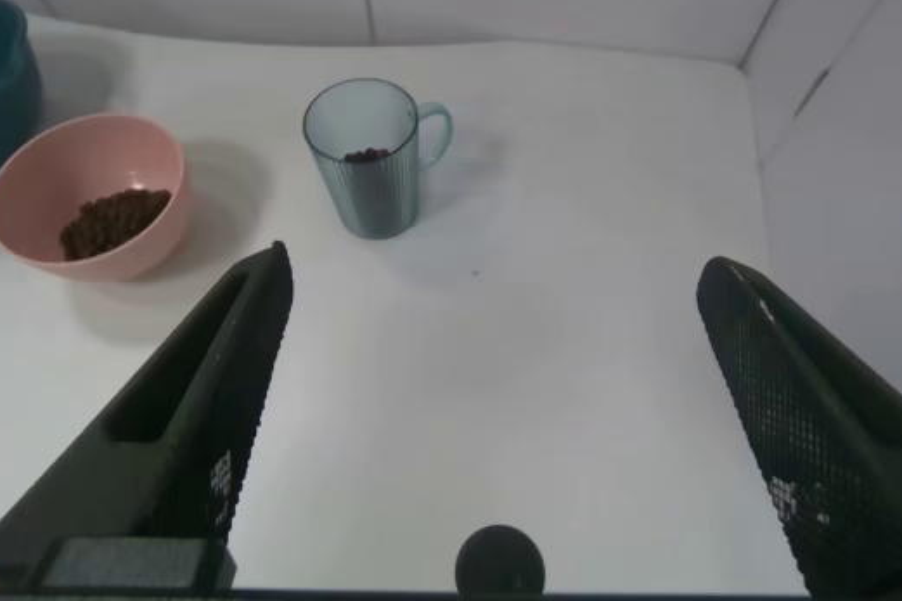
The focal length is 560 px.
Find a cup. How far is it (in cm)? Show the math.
Pixel: (366, 182)
Edges: (339, 215), (396, 85)
Size in pixels = sqrt((396 - 339)^2 + (215 - 85)^2) = 142 px
Actual size ≈ 10.9 cm
Depth = focal length * actual size / size in pixels = 560 * 10.9 / 142 = 43.0 cm
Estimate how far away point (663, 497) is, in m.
0.38
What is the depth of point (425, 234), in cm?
48.0
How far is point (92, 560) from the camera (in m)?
0.06
